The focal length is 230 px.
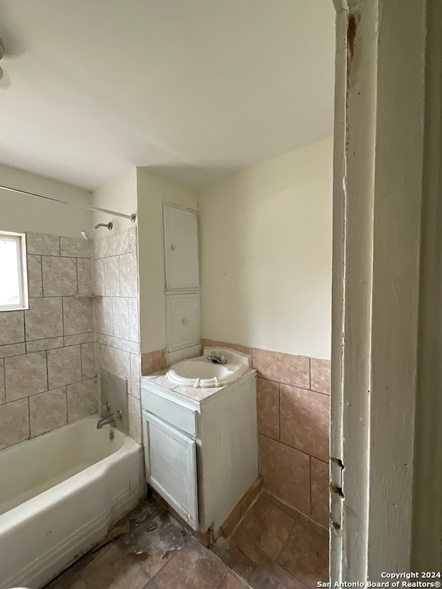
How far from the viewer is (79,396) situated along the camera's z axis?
1.86 metres

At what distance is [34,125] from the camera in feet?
3.69

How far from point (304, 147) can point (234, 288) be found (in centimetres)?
99

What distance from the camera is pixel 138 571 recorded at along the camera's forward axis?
1165 mm

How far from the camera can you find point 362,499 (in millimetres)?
362

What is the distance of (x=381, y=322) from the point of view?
0.34 metres

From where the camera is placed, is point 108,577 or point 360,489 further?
point 108,577

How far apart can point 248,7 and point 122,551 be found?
94.9 inches

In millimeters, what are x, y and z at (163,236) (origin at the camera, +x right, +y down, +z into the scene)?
(-425, -427, 1681)

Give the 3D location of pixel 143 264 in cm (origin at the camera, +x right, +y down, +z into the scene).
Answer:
(-54, -21, 157)

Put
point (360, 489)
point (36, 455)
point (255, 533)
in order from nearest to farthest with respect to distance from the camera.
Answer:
point (360, 489), point (255, 533), point (36, 455)

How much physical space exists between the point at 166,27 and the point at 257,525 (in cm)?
238

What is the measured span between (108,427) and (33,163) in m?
1.97

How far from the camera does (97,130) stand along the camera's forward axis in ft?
3.83

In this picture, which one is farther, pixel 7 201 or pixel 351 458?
pixel 7 201

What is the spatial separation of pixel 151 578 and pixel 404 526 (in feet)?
4.87

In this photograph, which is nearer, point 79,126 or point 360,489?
point 360,489

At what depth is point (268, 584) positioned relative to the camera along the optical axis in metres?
1.11

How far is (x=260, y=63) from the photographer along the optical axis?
83 centimetres

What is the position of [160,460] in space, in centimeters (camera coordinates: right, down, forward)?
(-38, 105, 143)

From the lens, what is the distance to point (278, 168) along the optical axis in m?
1.47

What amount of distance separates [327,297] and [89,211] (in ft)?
6.48

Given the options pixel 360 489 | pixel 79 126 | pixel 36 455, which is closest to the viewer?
pixel 360 489
